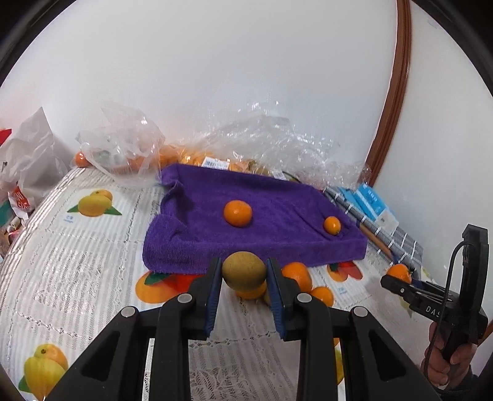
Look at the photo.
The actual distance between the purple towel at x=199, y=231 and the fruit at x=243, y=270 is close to 14.4 cm.
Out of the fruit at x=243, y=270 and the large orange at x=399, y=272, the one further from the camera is the large orange.
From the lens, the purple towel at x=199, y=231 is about 23.9 cm away.
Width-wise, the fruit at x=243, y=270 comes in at 2.7 cm.
